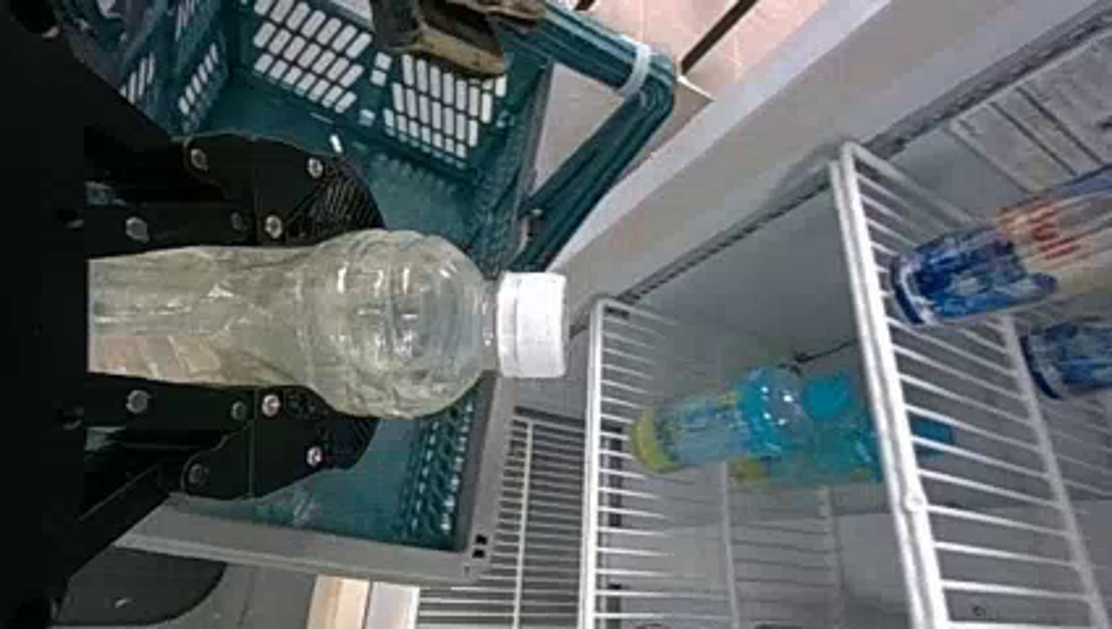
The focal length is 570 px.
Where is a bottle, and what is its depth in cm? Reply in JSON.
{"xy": [365, 318], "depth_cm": 14.0}
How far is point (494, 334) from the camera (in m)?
0.155
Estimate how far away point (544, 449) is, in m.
1.010
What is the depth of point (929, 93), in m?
0.337
